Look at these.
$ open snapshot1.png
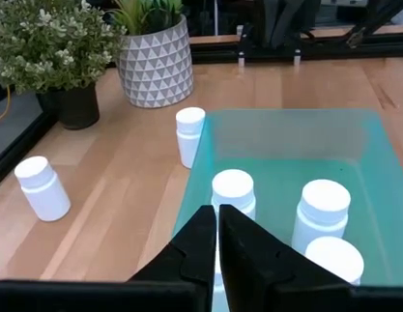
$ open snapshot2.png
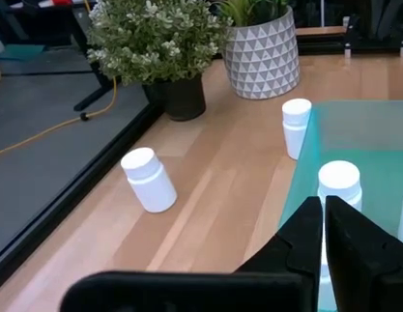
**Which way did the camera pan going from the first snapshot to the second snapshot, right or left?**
left

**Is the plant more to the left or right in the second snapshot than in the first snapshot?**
right

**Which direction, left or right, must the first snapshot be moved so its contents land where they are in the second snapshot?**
right

